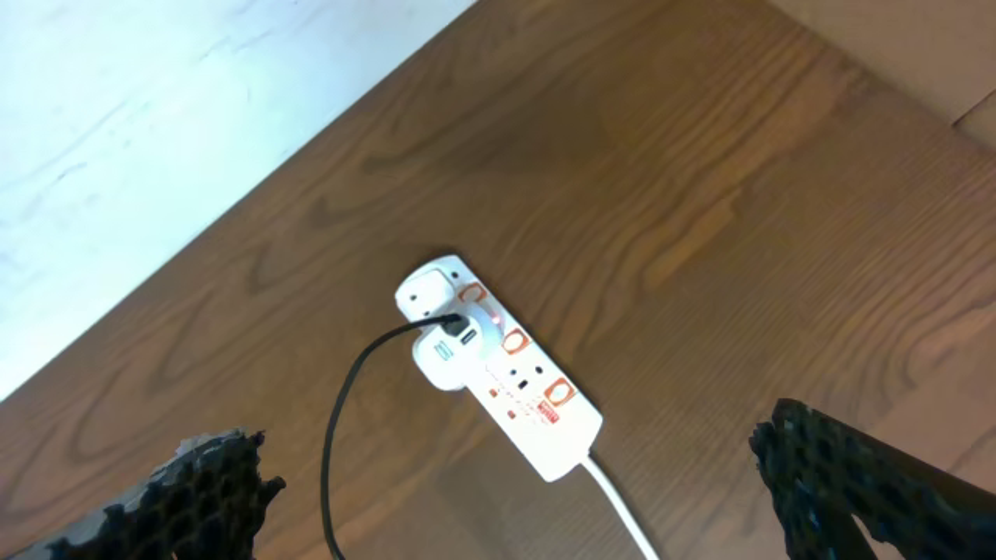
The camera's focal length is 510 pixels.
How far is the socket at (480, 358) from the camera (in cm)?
41.7
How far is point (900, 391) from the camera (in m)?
0.37
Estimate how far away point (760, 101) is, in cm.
46.4
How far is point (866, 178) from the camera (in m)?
0.42
